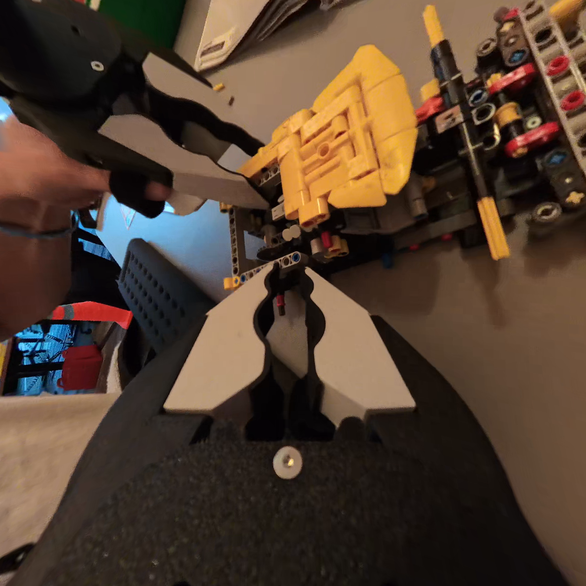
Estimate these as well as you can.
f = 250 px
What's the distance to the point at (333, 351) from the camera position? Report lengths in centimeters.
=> 8
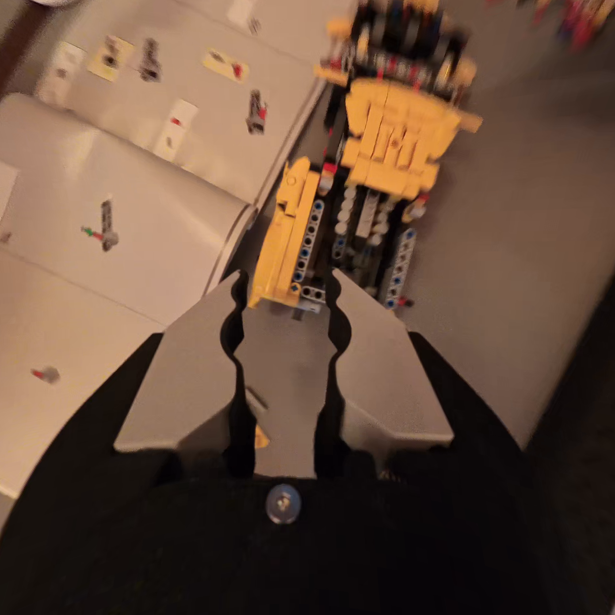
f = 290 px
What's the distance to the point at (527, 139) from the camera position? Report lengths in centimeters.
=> 25
